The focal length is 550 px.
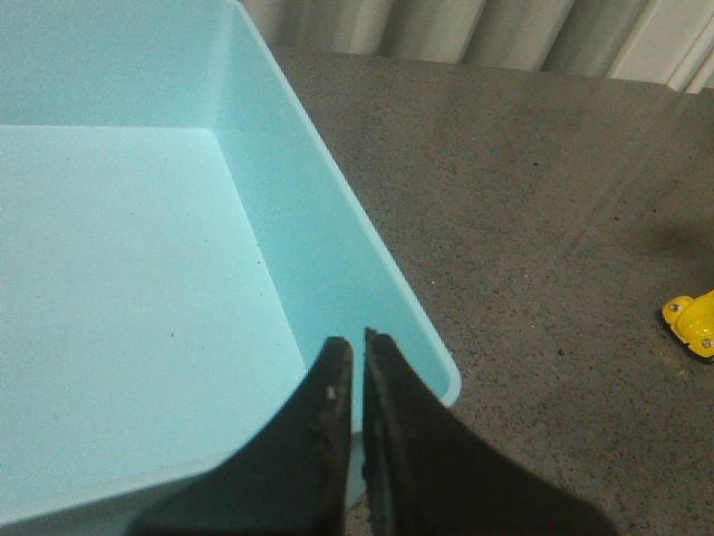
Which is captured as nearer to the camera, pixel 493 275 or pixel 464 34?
pixel 493 275

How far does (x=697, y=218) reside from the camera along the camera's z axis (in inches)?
21.61

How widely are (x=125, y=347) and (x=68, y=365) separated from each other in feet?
0.081

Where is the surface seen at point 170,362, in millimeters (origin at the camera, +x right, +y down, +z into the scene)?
(-91, 56, 268)

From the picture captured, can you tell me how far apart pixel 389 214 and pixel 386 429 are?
33.1 cm

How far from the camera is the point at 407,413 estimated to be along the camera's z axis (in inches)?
3.20

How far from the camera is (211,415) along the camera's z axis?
0.835ft

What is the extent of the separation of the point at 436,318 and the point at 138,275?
17.7 cm

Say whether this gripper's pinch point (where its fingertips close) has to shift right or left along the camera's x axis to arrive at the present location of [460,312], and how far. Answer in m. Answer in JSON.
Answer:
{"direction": "right", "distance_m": 0.067}

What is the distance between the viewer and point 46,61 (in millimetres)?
332

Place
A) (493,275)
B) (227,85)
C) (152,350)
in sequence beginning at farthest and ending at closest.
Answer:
(493,275)
(227,85)
(152,350)

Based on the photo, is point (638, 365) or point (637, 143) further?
point (637, 143)

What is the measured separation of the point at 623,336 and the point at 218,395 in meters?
0.281

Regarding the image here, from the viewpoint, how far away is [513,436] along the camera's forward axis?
30.1cm

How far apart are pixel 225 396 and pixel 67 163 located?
18.9 cm

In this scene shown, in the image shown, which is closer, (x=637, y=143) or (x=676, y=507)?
(x=676, y=507)

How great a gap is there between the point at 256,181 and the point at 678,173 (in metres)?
0.504

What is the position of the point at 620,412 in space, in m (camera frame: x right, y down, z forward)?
(0.159, 0.101, 0.335)

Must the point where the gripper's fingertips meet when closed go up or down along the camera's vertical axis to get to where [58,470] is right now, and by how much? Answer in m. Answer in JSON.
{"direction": "down", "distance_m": 0.057}

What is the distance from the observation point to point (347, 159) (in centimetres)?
44.7

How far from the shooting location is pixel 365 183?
1.413 ft

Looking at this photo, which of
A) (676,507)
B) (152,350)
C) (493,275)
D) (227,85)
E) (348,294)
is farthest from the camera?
(493,275)

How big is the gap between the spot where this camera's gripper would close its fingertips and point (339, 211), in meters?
0.131

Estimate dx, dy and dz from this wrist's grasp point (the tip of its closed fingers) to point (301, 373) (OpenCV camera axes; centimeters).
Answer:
(-2.8, 3.2, 16.5)

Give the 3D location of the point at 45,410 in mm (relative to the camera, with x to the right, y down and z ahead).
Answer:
(-133, 70, 237)

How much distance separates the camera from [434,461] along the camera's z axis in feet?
0.222

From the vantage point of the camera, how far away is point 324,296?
255 mm
